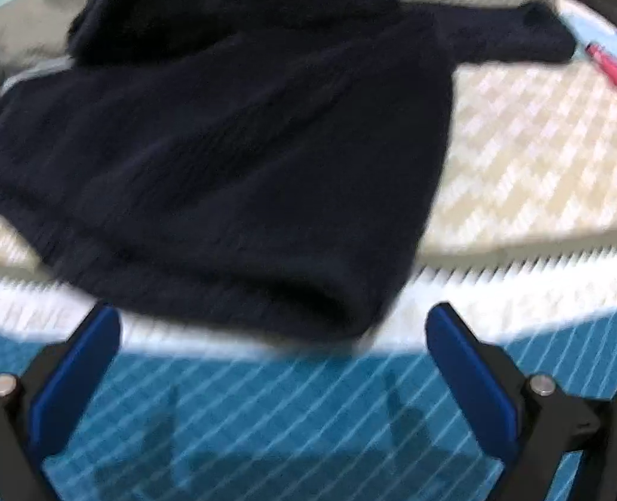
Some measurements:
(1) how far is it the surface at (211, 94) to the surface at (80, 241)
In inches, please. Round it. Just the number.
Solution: 5
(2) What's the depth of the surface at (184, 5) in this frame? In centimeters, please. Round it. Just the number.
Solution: 23
